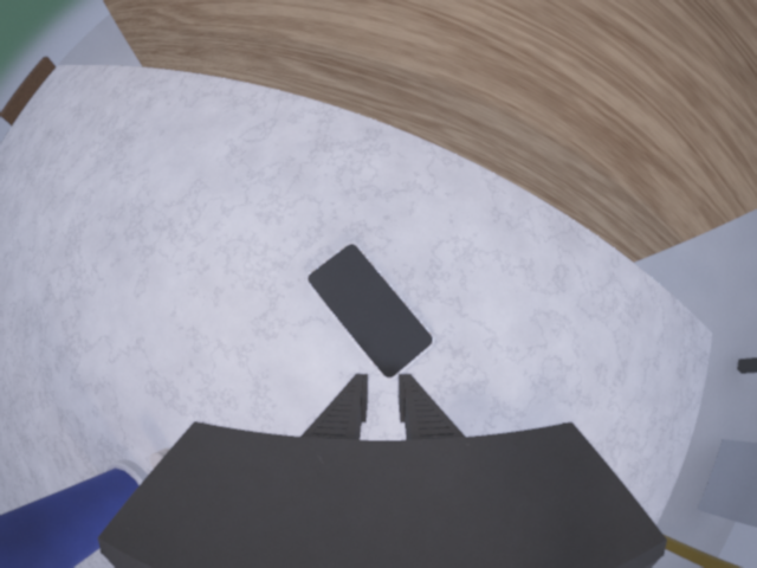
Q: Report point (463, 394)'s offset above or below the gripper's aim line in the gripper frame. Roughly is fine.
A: Aligning the fingers with point (463, 394), as seen in the wrist camera, takes a vertical move of 10 centimeters down.
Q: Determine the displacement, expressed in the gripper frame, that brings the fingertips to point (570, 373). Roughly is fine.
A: Measured from the fingertips in the gripper frame, point (570, 373) lies 24 centimeters right, 9 centimeters down and 17 centimeters forward.
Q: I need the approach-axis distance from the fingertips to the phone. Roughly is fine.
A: The along-axis distance from the fingertips to the phone works out to 17 centimeters.
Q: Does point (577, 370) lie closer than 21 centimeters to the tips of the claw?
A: No.
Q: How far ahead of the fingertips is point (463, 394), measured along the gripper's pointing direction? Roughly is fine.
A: Looking down the gripper's axis, the fingertips are behind point (463, 394) by 15 centimeters.
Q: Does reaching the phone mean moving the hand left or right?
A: Measured against the claw, the phone lies left.
